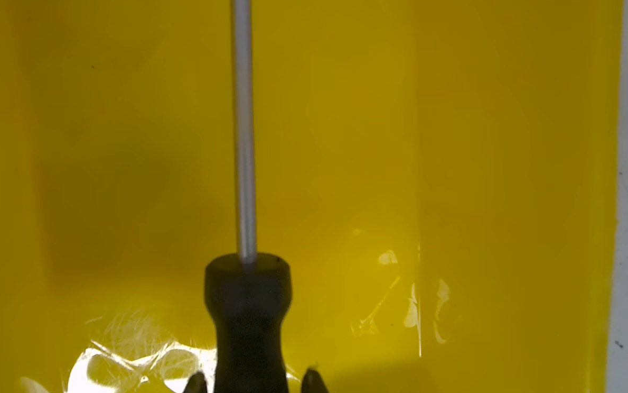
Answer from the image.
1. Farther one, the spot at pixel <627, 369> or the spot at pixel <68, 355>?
the spot at pixel <627, 369>
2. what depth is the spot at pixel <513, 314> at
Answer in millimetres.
137 millimetres
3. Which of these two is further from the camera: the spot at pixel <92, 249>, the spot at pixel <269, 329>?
the spot at pixel <92, 249>
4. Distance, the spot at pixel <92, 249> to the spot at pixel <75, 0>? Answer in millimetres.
82 millimetres
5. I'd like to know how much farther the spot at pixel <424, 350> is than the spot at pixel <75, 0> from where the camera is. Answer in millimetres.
71 millimetres
